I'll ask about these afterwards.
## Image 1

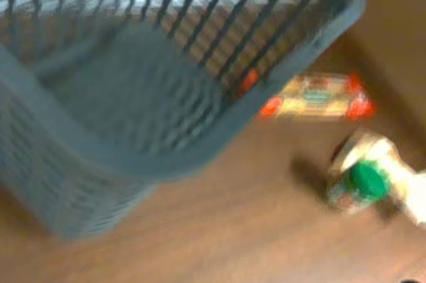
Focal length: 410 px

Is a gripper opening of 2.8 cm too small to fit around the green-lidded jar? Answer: Yes
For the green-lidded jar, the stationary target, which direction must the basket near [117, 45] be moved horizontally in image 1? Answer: right
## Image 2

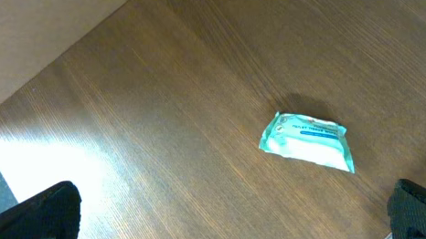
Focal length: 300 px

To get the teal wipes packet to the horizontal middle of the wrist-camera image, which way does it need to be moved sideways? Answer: left
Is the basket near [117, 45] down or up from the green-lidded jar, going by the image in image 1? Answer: up
